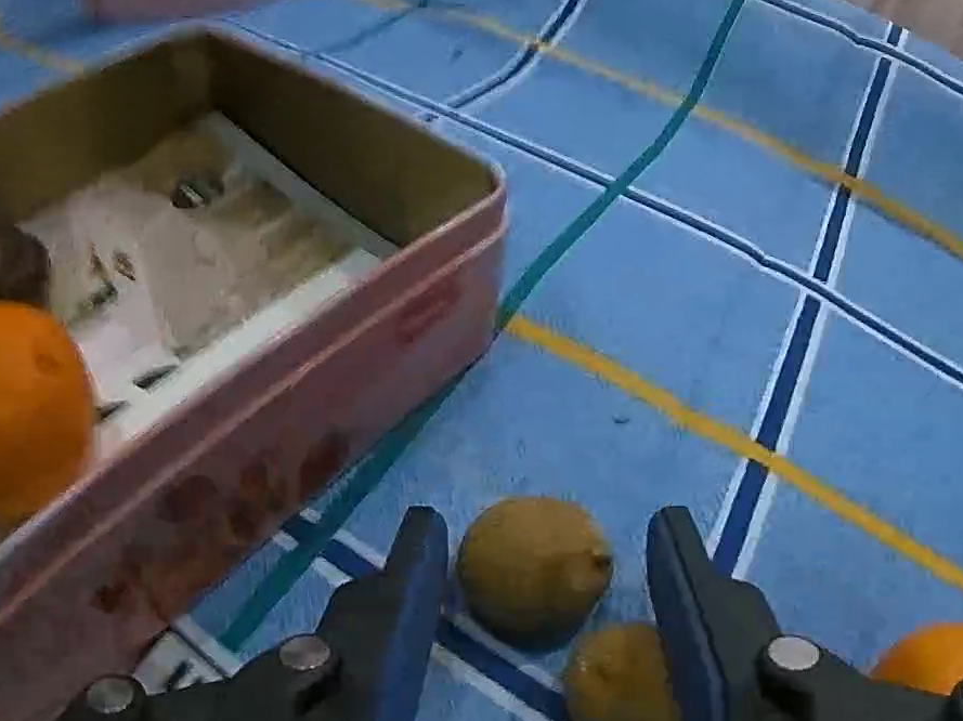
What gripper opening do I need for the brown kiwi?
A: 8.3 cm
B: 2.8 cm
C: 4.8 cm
B
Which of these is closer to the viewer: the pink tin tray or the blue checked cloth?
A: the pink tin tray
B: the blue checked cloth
A
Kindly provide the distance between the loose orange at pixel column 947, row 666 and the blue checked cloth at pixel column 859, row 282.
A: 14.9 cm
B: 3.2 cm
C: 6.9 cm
A
